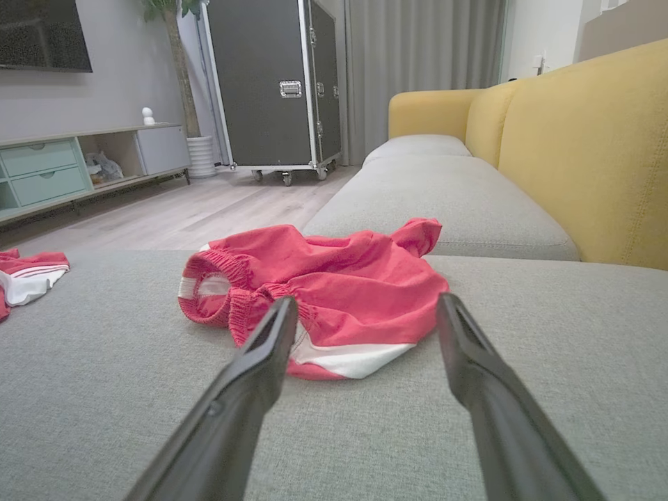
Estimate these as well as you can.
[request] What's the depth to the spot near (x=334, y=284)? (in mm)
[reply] 294 mm.
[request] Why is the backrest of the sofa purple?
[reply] The backrest of the sofa is yellow, not purple.
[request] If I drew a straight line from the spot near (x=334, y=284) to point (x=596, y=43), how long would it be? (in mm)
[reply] 1715 mm.
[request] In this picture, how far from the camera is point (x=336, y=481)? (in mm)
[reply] 182 mm.
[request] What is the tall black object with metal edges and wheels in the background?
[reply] A wheeled flight case
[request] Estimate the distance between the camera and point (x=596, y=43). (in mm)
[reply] 1327 mm.
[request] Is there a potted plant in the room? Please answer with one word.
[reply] Yes
